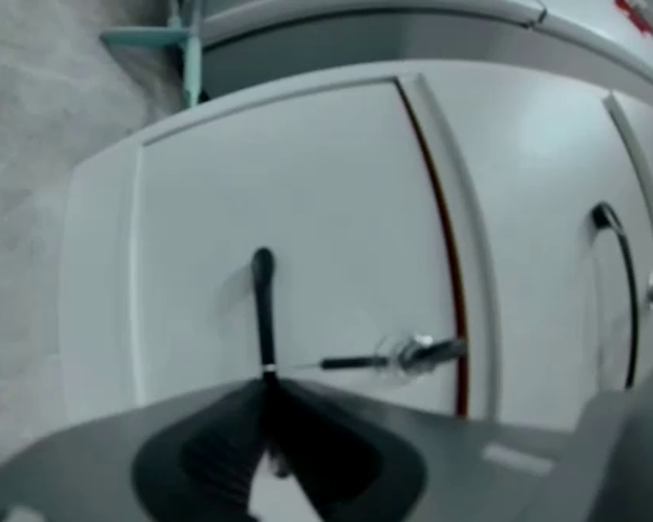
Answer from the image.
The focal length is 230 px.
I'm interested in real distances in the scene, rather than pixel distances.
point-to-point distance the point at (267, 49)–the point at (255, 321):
17 in
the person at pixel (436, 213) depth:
Can't see any person
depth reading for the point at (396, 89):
5 in
